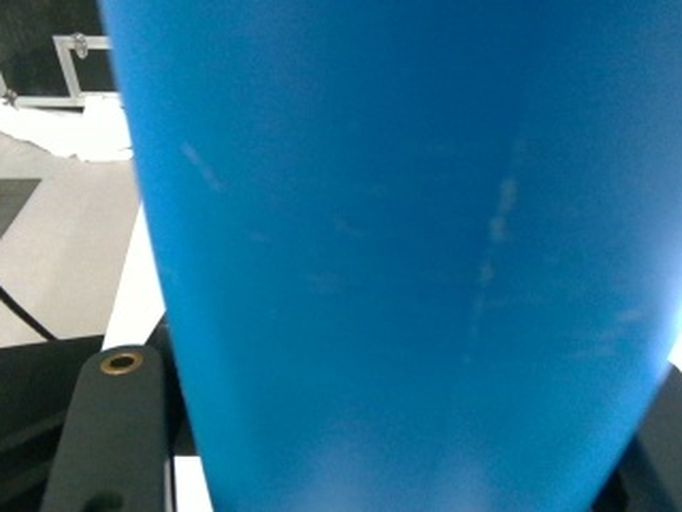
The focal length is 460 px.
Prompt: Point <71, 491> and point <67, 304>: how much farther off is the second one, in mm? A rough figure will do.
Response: The front-to-back separation from point <71, 491> back to point <67, 304> is 1059 millimetres.

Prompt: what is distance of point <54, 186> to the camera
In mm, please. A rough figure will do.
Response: Point <54, 186> has a depth from the camera of 1500 millimetres.

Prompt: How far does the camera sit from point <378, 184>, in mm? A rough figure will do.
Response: The camera sees point <378, 184> at a depth of 41 millimetres.

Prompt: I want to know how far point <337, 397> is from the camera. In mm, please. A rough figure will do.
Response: From where the picture was taken, point <337, 397> is about 56 millimetres away.

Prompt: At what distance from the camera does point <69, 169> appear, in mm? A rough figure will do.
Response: The camera is separated from point <69, 169> by 1592 millimetres.

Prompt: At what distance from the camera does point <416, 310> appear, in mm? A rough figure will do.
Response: From the lens, point <416, 310> is about 48 millimetres away.

